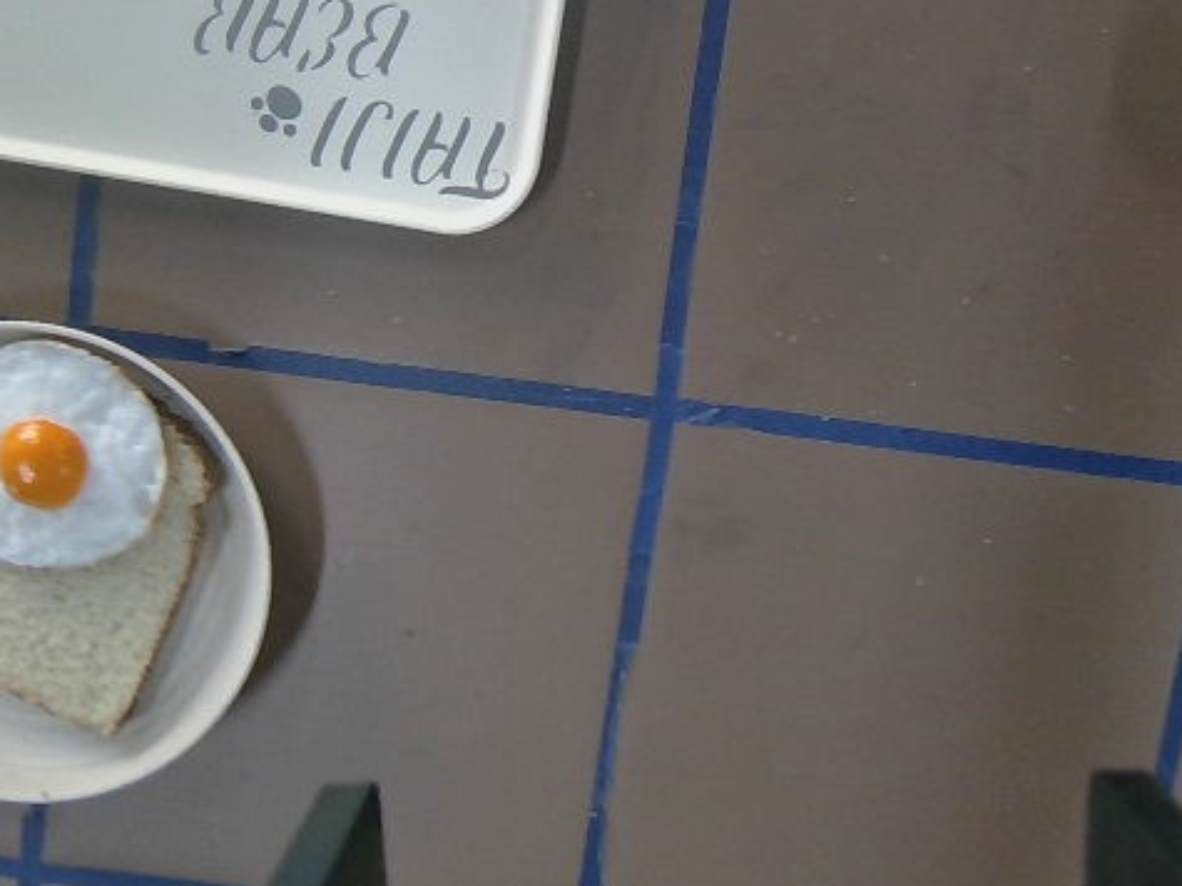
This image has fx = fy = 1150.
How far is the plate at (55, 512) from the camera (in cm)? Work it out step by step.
Actual span ~ 19.6 cm
Edges: (55, 327), (55, 800)
Span in the image = 800 - 327 = 473 px
Depth = focal length * actual span / span in the image = 1150 * 19.6 / 473 = 47.7 cm
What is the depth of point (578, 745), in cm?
49.5
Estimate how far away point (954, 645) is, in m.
0.49
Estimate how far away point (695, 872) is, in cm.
50.1
